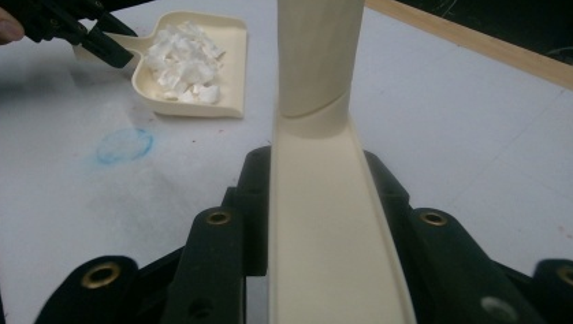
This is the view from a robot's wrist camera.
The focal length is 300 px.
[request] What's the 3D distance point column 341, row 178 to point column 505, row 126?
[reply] Roughly 269 millimeters in a straight line.
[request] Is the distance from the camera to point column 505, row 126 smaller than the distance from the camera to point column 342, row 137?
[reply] No
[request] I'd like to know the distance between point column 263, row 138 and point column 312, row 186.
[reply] Roughly 188 millimeters.
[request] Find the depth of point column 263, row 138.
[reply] It's roughly 267 millimeters from the lens.
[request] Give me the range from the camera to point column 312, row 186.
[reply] 84 millimeters.
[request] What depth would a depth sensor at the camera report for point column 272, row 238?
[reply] It's roughly 72 millimeters from the lens.
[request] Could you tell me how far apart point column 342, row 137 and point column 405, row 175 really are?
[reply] They're about 159 millimeters apart.
